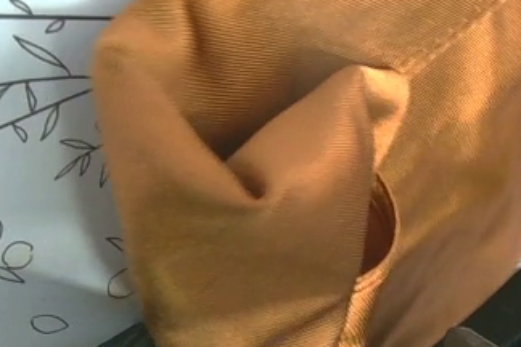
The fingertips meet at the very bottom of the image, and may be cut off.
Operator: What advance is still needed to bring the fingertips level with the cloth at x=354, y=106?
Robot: ~0.8 inches
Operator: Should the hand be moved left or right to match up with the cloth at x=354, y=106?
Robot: Right
